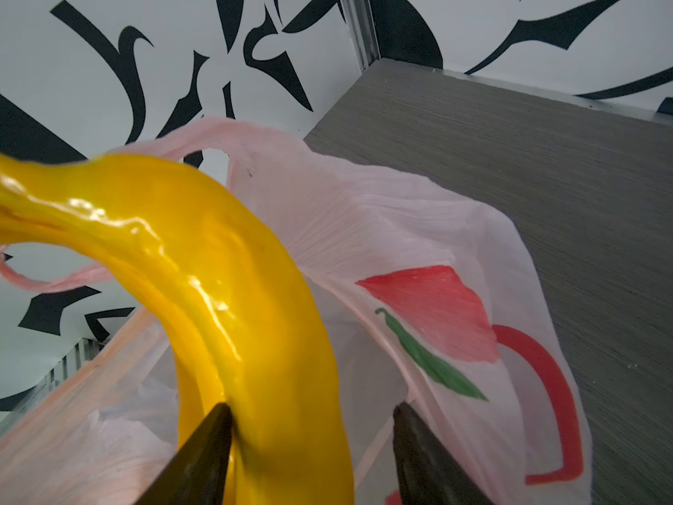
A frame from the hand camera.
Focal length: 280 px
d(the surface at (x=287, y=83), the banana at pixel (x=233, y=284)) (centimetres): 51.6
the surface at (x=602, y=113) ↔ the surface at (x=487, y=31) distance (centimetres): 17.2
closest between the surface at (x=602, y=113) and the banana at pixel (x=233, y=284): banana at pixel (x=233, y=284)
